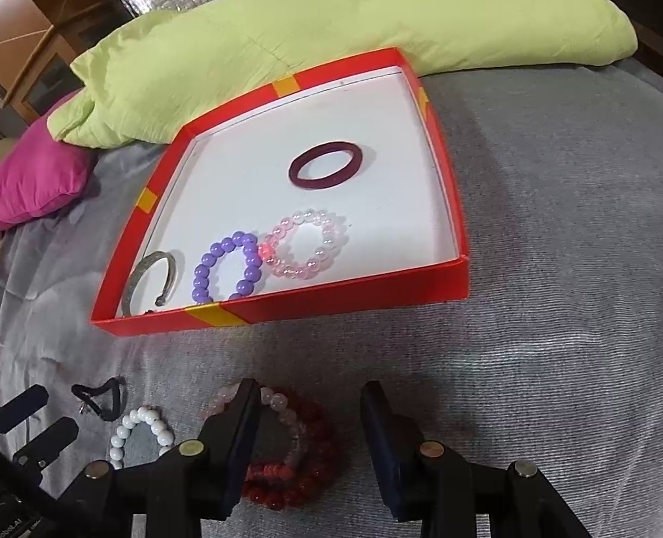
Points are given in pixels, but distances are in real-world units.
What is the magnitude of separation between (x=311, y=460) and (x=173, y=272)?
0.17 meters

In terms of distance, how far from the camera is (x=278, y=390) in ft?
0.47

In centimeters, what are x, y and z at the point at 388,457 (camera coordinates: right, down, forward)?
(1.6, 5.0, 7.5)

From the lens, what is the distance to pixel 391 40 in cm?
26.0

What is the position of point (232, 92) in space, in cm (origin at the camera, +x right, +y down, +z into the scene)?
(-11.3, -21.6, 33.4)

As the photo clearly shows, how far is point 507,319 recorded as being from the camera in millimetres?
128

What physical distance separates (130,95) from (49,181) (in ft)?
0.92

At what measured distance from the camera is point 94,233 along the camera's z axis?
0.37 meters

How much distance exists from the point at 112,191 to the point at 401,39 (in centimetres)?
48.5

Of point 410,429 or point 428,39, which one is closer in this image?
point 410,429

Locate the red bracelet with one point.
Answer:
(297, 453)

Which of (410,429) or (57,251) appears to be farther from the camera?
(57,251)

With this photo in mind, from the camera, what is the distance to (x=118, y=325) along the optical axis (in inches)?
7.71

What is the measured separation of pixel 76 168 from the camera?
0.43 m

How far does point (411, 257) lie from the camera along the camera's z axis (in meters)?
0.16

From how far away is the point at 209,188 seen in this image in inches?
10.77

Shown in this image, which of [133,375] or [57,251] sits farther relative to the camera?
[57,251]

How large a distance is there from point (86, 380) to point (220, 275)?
164 mm
